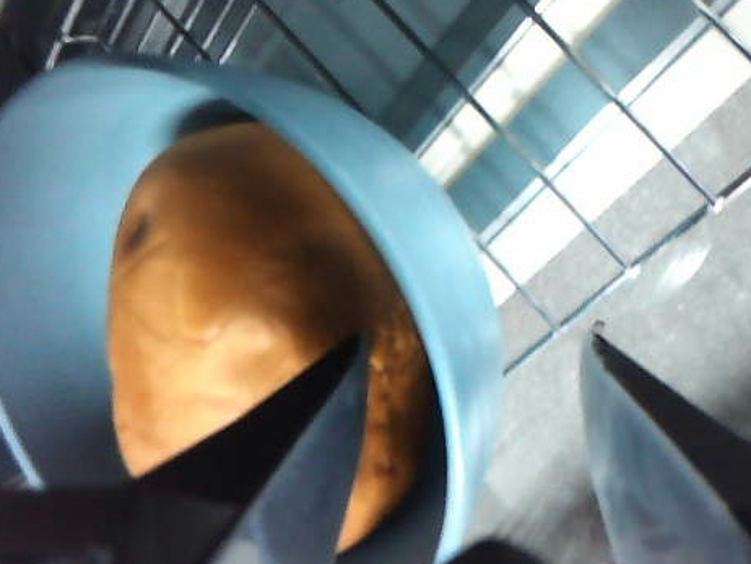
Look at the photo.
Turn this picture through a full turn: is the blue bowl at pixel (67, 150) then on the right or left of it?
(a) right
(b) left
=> b
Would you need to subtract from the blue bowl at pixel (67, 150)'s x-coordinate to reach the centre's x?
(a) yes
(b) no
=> b
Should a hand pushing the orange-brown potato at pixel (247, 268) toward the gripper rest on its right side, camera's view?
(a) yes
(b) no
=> b
